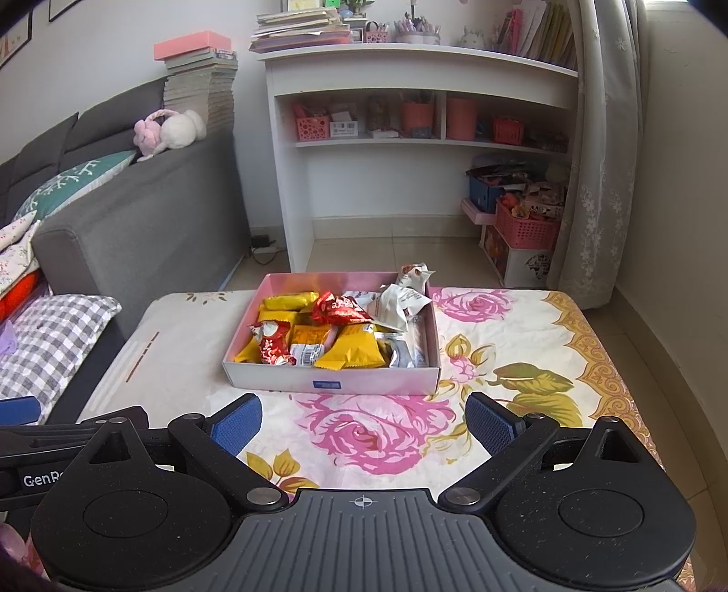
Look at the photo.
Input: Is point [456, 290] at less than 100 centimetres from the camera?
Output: Yes.
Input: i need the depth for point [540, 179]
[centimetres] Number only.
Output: 99.5
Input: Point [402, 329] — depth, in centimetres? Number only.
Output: 40.1
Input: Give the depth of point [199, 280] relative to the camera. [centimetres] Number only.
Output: 89.7
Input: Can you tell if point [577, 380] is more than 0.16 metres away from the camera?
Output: Yes.
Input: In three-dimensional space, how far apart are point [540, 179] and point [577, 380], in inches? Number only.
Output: 35.0
